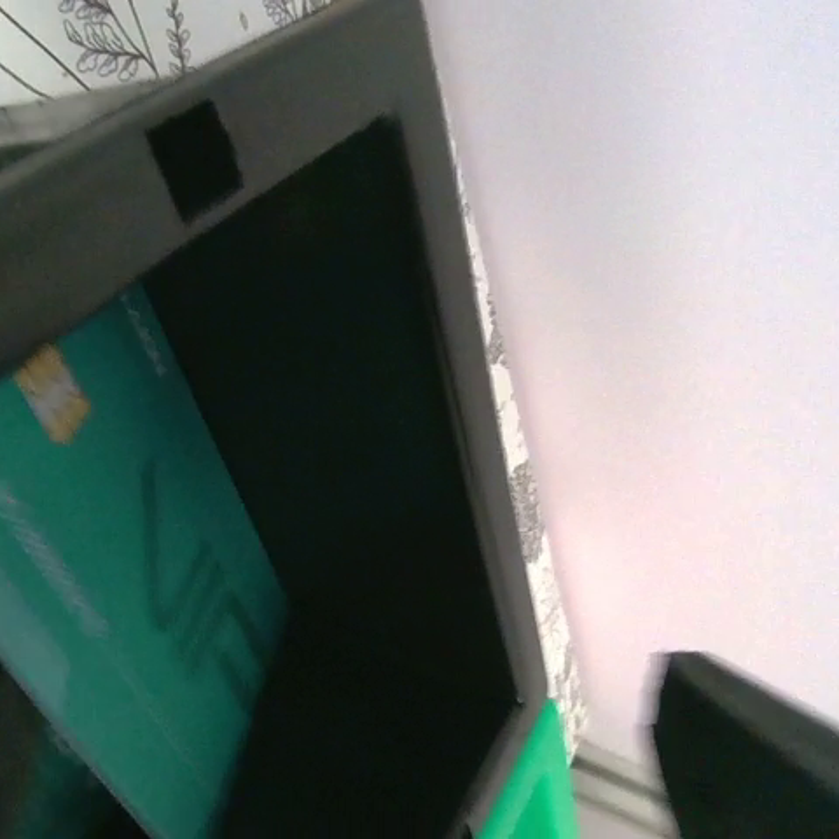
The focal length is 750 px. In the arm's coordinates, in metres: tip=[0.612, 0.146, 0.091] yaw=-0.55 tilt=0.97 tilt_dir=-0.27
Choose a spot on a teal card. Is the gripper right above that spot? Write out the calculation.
Teal card: pixel (109, 637)
Going straight down, the gripper lands at: (146, 613)
Error right in the image ≈ -0.008 m
Error up in the image ≈ -0.001 m
Image right, in the arm's axes = (cos(yaw), sin(yaw)) = (cos(-0.55), sin(-0.55)) = (0.853, -0.523)
Image up, in the arm's axes = (-sin(yaw), cos(yaw)) = (0.523, 0.853)
Move = error right × image right + error up × image up = -0.008 × (0.853, -0.523) + (-0.001) × (0.523, 0.853) = (-0.007, 0.003) m
New position = tip + move = (0.612, 0.146) + (-0.007, 0.003) = (0.605, 0.149) m
Length of the move = √((-0.007)² + 0.003²) = 0.008 m
Lined up (within 0.02 m)? 0.008 < 0.02, so yes
